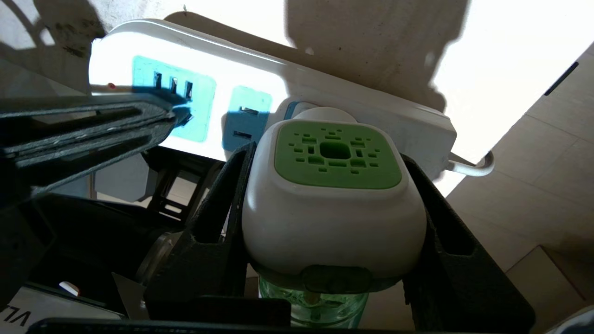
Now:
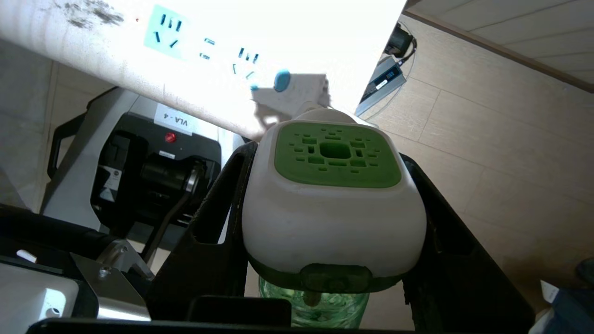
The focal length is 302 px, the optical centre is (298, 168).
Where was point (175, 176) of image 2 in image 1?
hidden
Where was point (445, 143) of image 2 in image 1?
[534, 105]
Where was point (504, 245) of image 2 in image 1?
[571, 222]
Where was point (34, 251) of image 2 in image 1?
[75, 281]
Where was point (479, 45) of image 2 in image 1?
out of view
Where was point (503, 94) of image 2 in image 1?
out of view
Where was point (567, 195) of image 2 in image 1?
out of view
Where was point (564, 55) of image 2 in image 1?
out of view
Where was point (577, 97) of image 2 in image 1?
out of view
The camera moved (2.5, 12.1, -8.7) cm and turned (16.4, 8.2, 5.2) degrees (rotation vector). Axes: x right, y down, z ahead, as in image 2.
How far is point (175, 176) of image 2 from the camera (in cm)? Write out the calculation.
Match in image 1: hidden, so can't triangulate
Depth by eye: about 89.4 cm
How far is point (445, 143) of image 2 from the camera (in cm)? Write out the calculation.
Match in image 1: (534, 105)
Lens distortion: small
Without the rotation = (534, 105) rotated by (-16.4, -8.2, -5.2) degrees = (464, 177)
Disparity in y = 177 - 143 = 34 px
Pixels from centre = 177 - 168 = 9 px
Depth = (focal length * move down - pixels from centre * move ahead) / disparity = (302 * 12.1 - 9 * (-8.7)) / 34 = (3654.2 - (-78.3)) / 34 = 3732.5 / 34 = 109.8 cm
